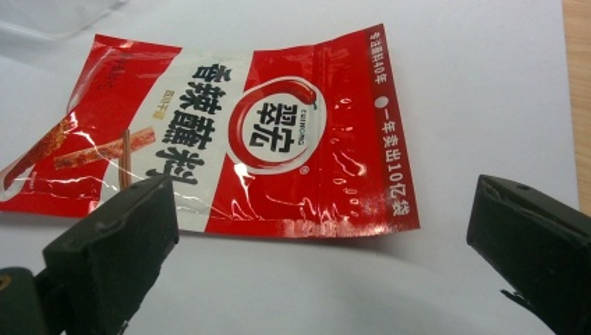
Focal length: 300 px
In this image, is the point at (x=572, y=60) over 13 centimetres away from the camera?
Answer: yes
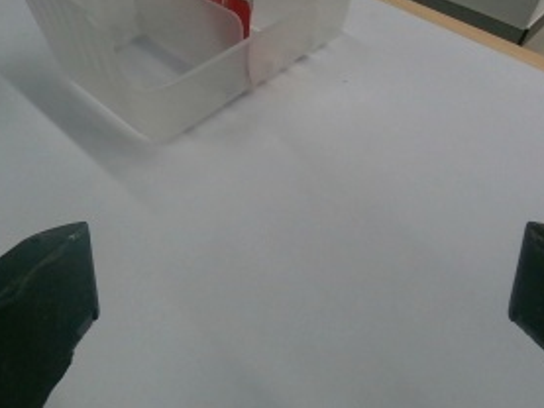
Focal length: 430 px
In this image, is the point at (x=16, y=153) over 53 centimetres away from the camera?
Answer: no
